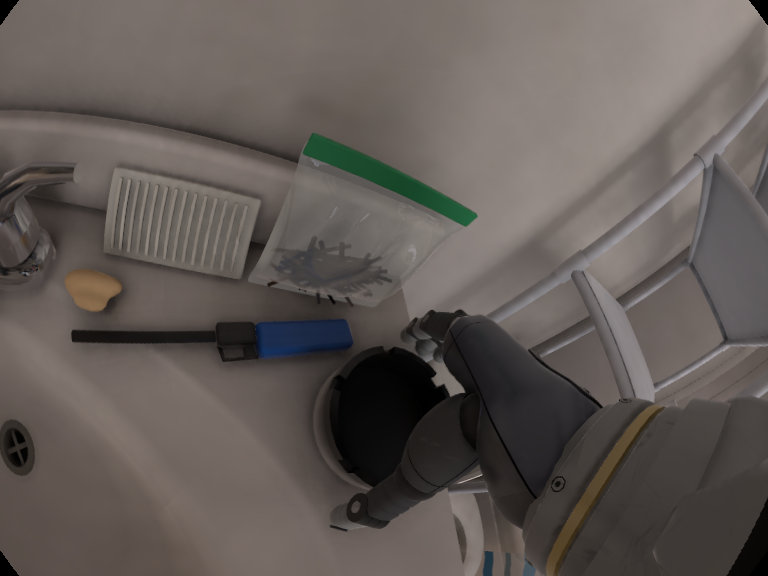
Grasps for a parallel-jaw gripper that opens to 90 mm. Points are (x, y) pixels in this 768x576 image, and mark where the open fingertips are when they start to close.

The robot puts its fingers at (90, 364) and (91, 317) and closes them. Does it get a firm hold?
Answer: No

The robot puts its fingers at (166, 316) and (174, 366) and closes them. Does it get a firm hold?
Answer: Yes

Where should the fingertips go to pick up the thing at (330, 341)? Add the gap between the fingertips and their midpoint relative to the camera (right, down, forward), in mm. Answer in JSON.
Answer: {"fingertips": [[226, 308], [234, 382]], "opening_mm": 50, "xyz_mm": [-99, 36, 159]}

